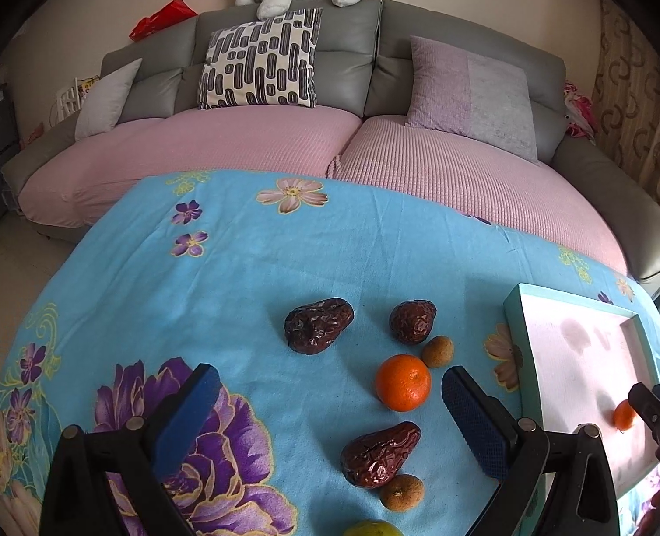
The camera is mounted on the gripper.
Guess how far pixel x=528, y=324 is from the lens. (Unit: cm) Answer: 20.7 cm
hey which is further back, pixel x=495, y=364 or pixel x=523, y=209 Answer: pixel x=523, y=209
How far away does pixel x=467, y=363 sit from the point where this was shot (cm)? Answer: 18.5 cm
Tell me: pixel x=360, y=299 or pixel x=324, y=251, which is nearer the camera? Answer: pixel x=360, y=299
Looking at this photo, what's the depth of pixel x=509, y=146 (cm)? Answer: 54.7 cm
